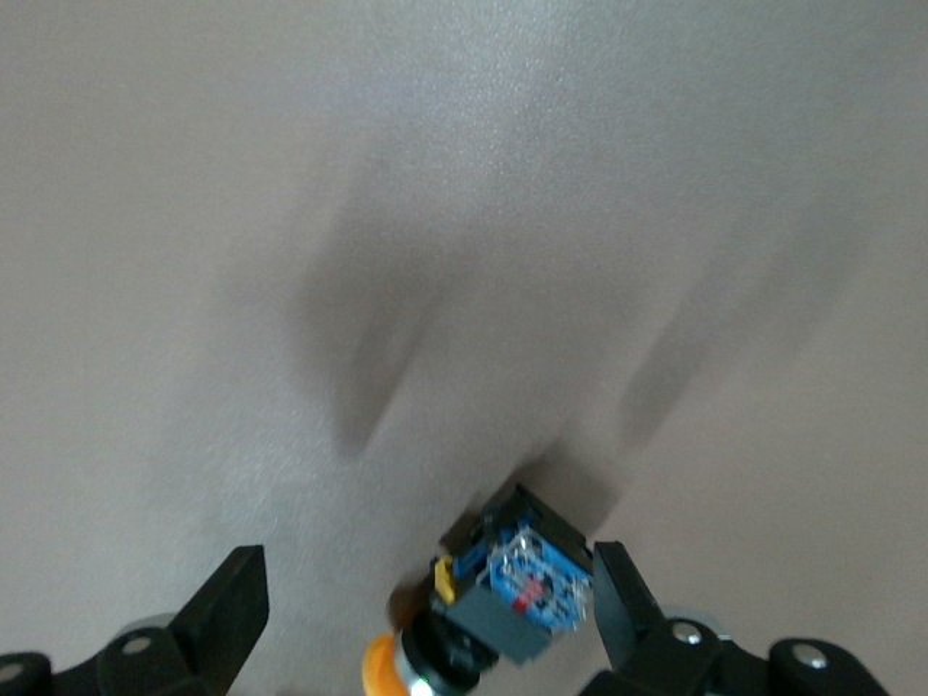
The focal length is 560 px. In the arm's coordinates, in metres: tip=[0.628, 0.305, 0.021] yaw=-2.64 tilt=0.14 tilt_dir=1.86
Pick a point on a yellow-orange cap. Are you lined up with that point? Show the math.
Yellow-orange cap: at (379, 670)
Going straight down, the gripper lands at: (437, 502)
Gap right in the image ≈ -0.018 m
Gap up in the image ≈ -0.047 m
Image right, in the arm's axes = (cos(yaw), sin(yaw)) = (cos(-2.64), sin(-2.64)) = (-0.877, -0.481)
Image up, in the arm's axes = (-sin(yaw), cos(yaw)) = (0.481, -0.877)
Move = gap right × image right + gap up × image up = -0.018 × (-0.877, -0.481) + (-0.047) × (0.481, -0.877) = (-0.007, 0.050) m
New position = tip + move = (0.628, 0.305) + (-0.007, 0.050) = (0.621, 0.355) m
Length of the move = √((-0.007)² + 0.050²) = 0.050 m
Lined up (within 0.02 m)? 0.050 ≥ 0.02, so no
